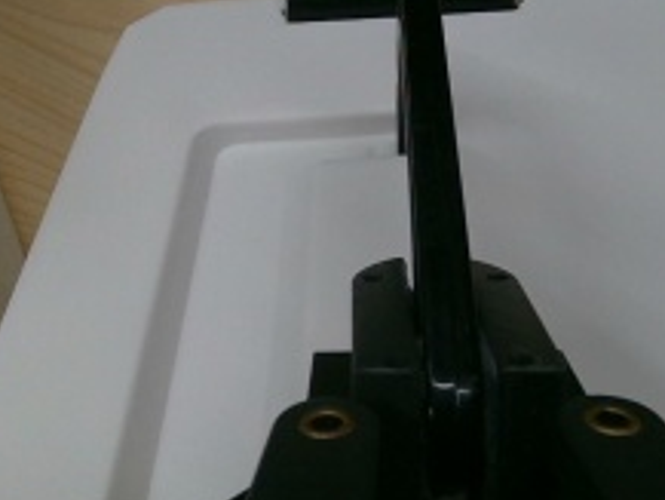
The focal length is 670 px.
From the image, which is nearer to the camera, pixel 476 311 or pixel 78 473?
pixel 476 311

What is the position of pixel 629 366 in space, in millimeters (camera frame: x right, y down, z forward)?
(68, 27, 147)

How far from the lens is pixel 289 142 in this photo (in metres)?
0.209

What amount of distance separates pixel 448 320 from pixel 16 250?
193 mm

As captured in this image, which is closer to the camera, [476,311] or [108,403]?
[476,311]

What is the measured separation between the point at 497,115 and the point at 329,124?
0.051m

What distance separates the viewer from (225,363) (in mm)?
171

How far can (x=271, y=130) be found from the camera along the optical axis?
208 millimetres

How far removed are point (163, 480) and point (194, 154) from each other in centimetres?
9.6

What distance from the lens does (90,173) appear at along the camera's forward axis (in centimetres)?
20.2

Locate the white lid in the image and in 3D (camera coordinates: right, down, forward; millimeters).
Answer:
(651, 207), at (86, -12, 174)

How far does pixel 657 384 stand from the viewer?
0.142 m

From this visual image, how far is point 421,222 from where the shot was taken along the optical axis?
96mm

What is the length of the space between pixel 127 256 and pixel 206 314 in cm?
2.7

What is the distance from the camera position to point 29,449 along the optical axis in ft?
0.487

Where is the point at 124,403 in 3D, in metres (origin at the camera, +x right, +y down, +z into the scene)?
(-0.048, 0.036, 0.158)

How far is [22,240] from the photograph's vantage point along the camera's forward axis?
9.62 inches

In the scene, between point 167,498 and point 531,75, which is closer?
point 167,498
